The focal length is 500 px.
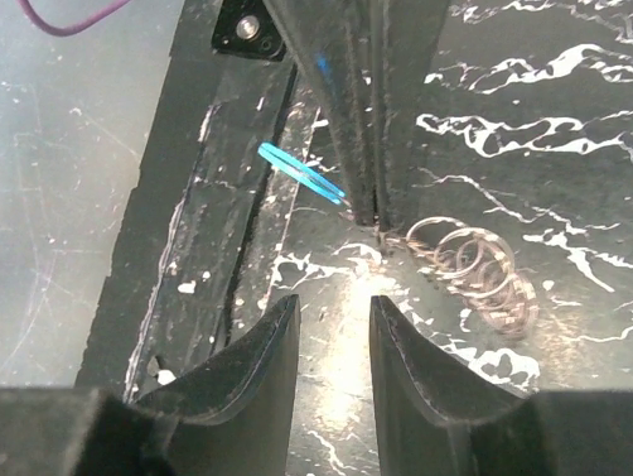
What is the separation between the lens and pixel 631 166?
0.318 m

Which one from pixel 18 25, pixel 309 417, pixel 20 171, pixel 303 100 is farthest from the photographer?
pixel 18 25

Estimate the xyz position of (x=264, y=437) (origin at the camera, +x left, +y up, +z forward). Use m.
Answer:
(0.009, -0.033, 0.081)

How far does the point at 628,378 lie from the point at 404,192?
271 millimetres

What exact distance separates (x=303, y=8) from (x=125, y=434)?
0.260ft

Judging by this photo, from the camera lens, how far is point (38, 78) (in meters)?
0.509

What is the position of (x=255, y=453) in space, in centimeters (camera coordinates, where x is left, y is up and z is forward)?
(0.9, -3.2, 7.3)

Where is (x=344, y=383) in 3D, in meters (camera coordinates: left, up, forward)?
(-0.021, -0.106, 0.360)

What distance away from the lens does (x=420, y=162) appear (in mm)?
366

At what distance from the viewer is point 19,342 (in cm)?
46.6

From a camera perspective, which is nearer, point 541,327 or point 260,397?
point 260,397

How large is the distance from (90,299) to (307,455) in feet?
0.775

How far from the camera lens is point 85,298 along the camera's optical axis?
44.8 centimetres

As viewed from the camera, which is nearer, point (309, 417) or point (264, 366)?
point (264, 366)

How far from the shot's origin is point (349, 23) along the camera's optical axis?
9.3cm

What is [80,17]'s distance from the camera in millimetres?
503

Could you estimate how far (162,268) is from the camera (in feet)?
1.398

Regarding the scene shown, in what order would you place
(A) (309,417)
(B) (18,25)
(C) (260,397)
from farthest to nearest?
(B) (18,25) → (A) (309,417) → (C) (260,397)

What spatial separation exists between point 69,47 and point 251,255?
29.6 cm

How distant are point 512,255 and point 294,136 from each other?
0.194 m

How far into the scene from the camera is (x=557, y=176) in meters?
0.332

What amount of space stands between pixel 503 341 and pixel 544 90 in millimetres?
179

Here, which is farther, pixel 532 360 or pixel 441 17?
pixel 532 360
